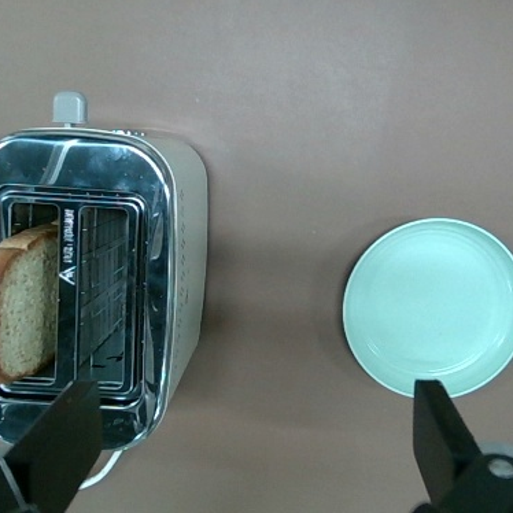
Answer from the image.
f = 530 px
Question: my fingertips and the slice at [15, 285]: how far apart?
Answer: Around 27.6 cm

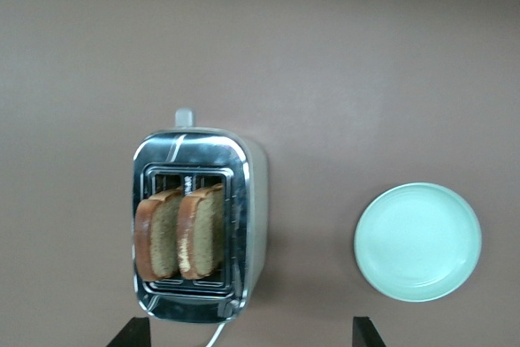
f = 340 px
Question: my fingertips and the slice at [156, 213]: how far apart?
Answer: Around 26.7 cm

